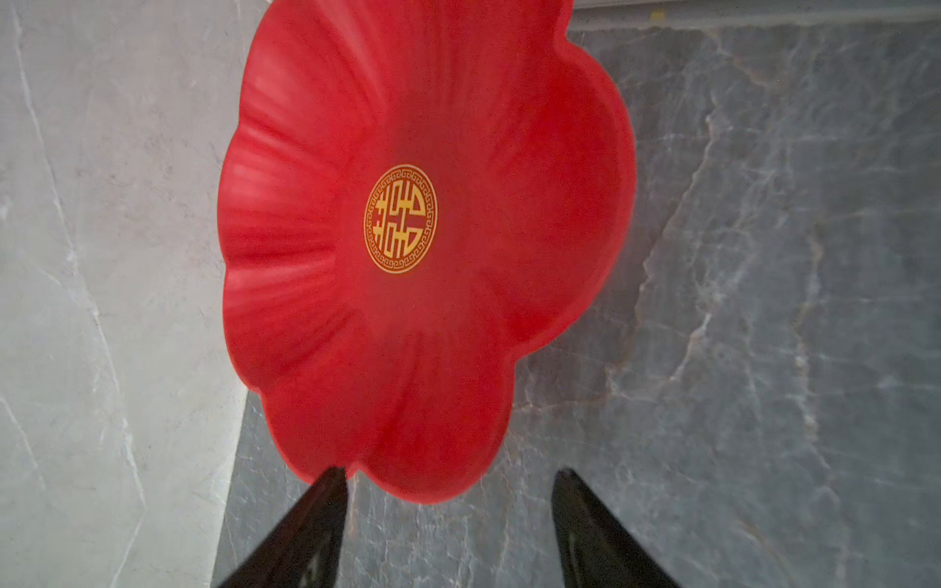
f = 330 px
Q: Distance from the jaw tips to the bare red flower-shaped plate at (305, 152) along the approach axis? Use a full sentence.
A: In the gripper's forward direction, the gap from the tips to the bare red flower-shaped plate at (305, 152) measures 18.0 centimeters.
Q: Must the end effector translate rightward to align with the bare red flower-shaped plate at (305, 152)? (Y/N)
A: N
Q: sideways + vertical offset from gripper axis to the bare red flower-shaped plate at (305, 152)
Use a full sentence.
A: The alignment correction needed for the bare red flower-shaped plate at (305, 152) in the tool frame is 9.5 centimeters to the left and 6.7 centimeters up.
